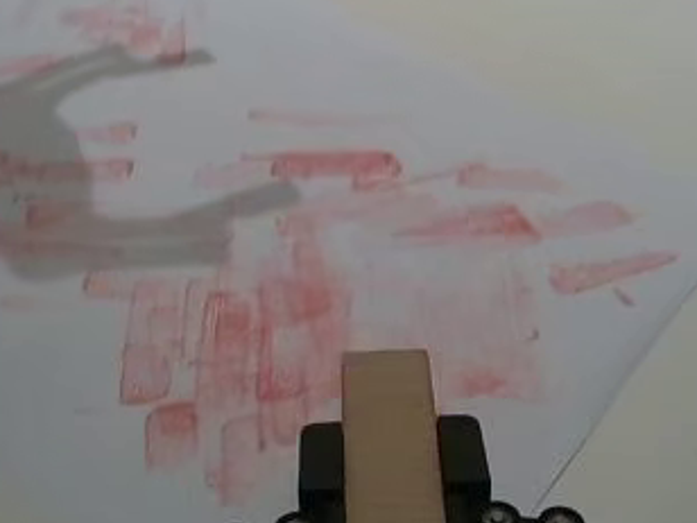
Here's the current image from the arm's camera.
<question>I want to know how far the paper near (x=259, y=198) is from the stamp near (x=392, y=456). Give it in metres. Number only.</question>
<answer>0.124</answer>
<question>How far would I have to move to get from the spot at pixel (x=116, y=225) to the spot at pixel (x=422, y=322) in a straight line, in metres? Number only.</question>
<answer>0.091</answer>
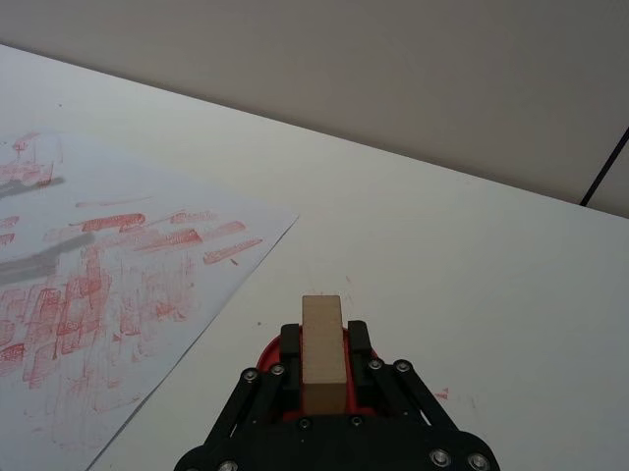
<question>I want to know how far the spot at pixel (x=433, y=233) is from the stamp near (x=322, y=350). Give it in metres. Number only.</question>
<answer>0.157</answer>
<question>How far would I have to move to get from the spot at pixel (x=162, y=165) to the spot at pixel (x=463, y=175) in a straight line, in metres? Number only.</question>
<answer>0.254</answer>
